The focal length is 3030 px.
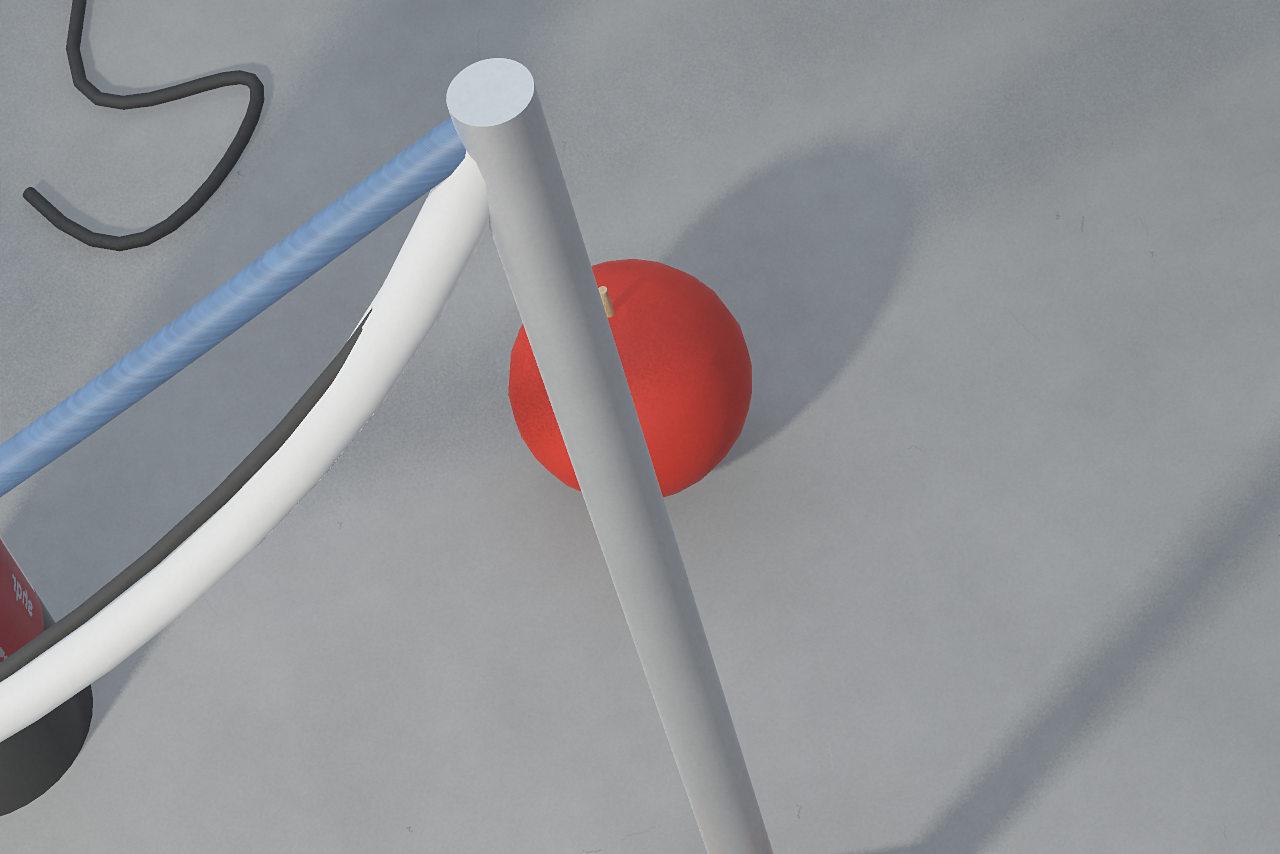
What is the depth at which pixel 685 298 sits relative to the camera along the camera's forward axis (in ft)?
2.597

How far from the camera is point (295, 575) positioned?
0.831m

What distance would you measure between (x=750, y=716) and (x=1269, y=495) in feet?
0.484

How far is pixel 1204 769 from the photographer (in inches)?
29.47

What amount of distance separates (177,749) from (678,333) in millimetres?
174

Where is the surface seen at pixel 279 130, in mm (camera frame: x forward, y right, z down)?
(927, -110, -91)

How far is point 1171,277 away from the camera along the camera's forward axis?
0.836 meters

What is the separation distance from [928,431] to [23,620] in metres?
0.245

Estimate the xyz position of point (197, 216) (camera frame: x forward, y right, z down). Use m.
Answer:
(0.913, -0.133, -0.063)

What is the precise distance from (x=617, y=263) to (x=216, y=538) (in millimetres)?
280

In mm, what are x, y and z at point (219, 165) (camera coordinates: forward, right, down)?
(917, -127, -79)

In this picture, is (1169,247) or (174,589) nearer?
(174,589)

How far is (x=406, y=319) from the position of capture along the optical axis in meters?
0.492

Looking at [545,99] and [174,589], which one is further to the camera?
[545,99]

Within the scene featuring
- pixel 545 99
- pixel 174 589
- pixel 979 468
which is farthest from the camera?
pixel 545 99

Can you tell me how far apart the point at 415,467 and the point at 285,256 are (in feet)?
1.199

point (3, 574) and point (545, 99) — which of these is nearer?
point (3, 574)

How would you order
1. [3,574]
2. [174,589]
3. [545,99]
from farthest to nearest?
[545,99], [3,574], [174,589]

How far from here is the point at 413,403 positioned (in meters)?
0.858

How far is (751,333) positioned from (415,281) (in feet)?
1.217

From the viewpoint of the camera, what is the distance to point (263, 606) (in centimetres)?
82.7

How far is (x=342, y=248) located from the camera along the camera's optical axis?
47.9cm

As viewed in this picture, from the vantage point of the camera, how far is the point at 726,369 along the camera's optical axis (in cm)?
79.0
